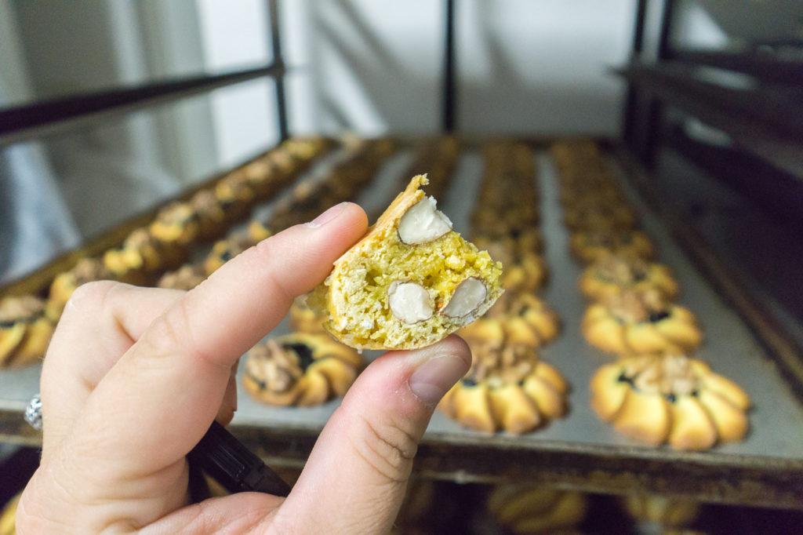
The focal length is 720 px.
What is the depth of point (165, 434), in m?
0.15
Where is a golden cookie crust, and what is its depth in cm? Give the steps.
Location: (670, 401)
Endpoints: (590, 385), (746, 416)
Size in the image = sqrt((746 - 590)^2 + (416 - 385)^2) = 159 px
Physical size ≈ 6.3 cm
Distance from the camera = focal length * physical size / size in the image = 720 * 6.3 / 159 = 28.5 cm
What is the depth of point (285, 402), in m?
0.29
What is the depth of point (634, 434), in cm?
27.1
